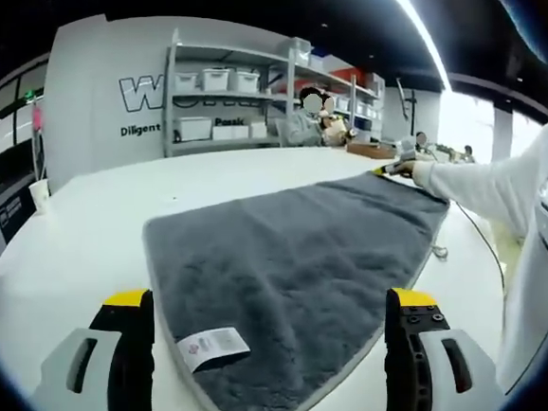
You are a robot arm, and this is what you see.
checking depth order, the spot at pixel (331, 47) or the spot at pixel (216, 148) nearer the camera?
spot at pixel (216, 148)
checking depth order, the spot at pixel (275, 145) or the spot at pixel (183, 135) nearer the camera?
spot at pixel (183, 135)
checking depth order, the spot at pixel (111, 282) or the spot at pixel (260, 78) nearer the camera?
spot at pixel (111, 282)
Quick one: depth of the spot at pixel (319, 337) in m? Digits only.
0.14
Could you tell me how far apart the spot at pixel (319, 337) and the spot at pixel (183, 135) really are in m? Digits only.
2.33
